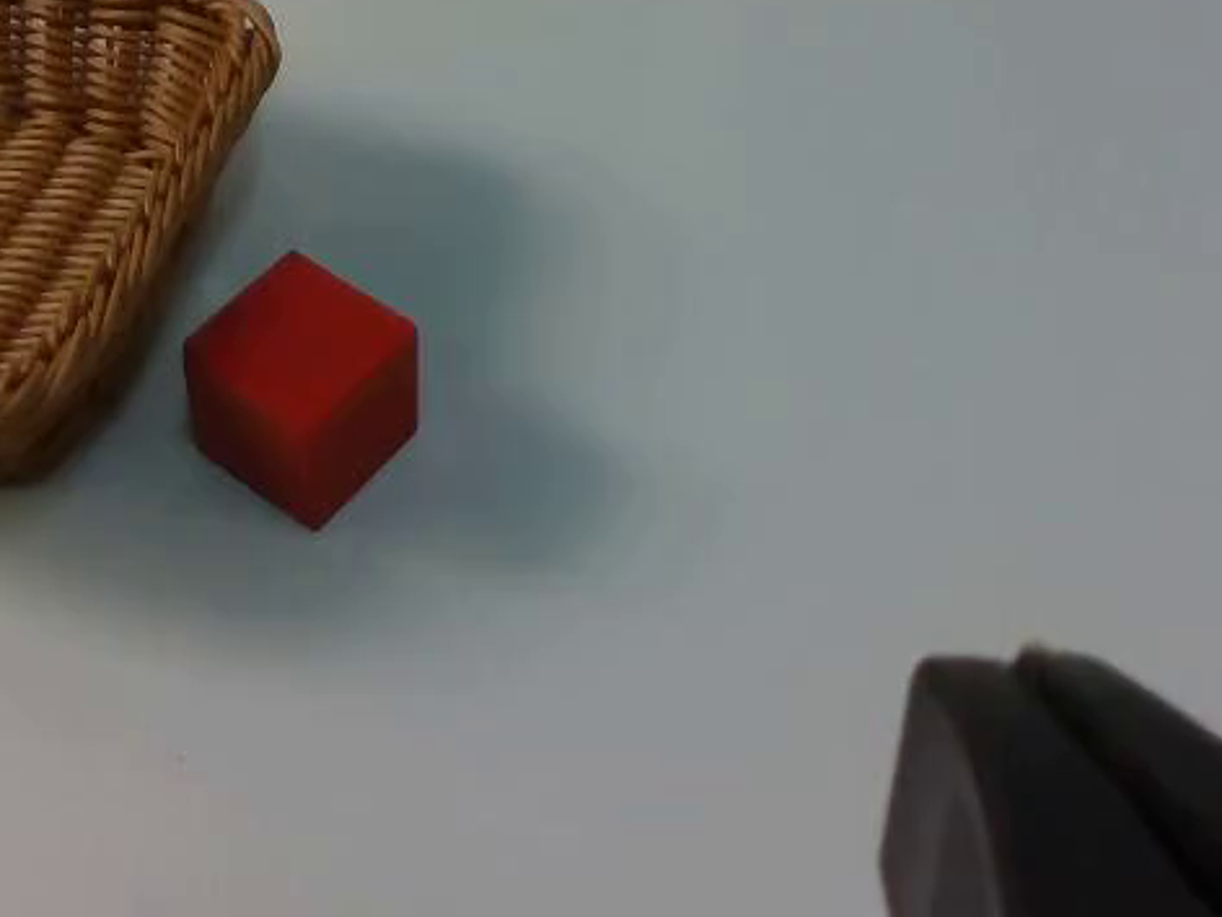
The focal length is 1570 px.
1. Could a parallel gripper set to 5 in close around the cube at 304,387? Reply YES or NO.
YES.
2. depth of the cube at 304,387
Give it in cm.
43.2
